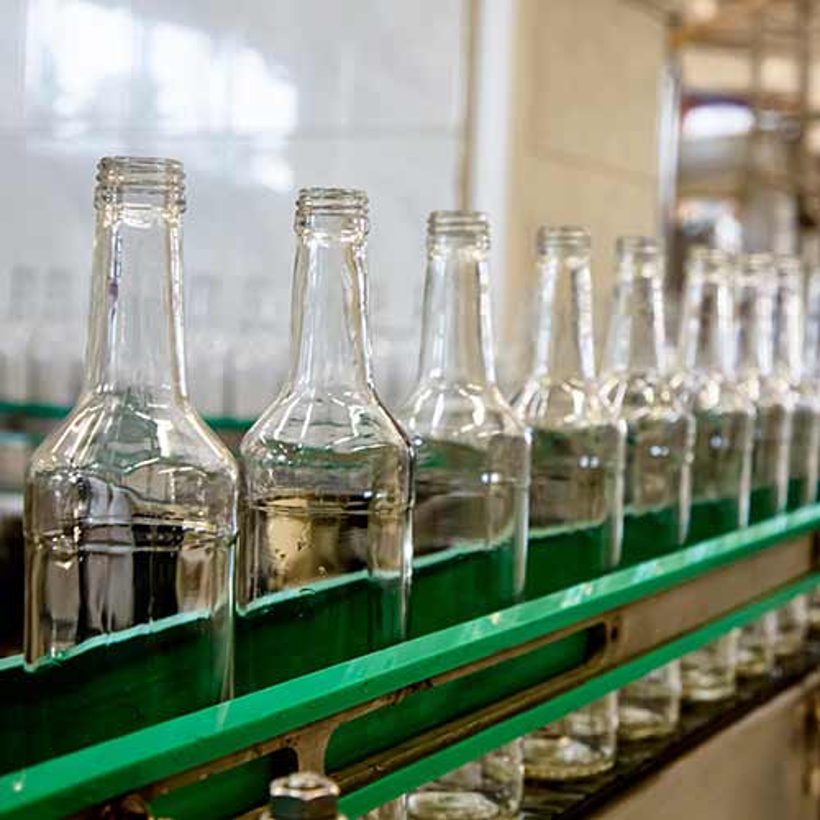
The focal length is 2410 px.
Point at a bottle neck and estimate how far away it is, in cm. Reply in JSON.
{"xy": [136, 302], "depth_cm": 84.4}
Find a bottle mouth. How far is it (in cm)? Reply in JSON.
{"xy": [140, 181], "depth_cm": 83.6}
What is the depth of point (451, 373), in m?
1.035
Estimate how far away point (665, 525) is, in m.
1.219
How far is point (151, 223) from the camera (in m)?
0.842
